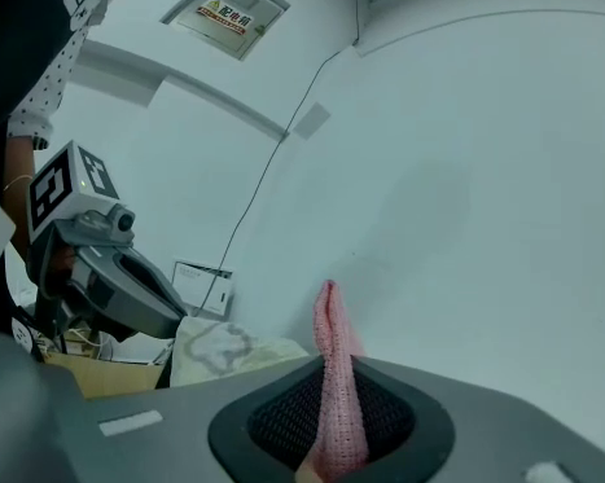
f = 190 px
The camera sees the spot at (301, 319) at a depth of 659 mm.
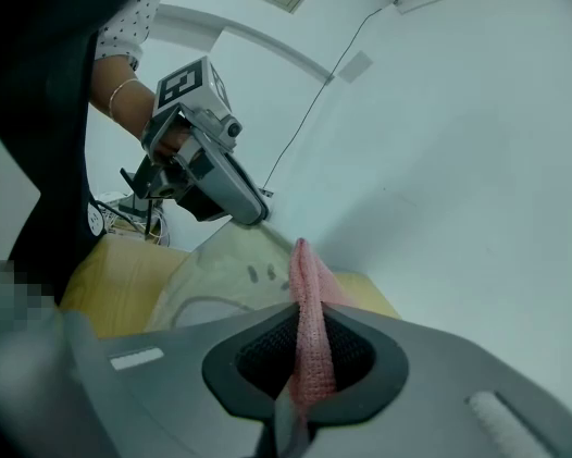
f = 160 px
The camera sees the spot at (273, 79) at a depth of 699 mm.
